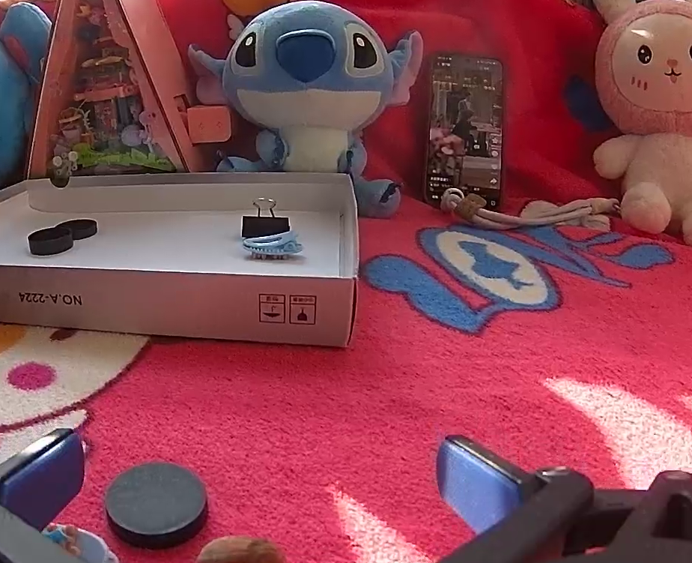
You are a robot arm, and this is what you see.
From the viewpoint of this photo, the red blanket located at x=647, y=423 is 21 centimetres away.
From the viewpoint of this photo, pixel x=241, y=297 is 26 centimetres away.
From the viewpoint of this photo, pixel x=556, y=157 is 55 centimetres away.
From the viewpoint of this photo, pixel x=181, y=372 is 24 centimetres away.
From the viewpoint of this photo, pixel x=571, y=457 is 19 centimetres away.
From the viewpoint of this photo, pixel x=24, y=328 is 26 centimetres away.
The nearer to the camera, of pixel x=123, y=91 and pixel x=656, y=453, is pixel x=656, y=453.
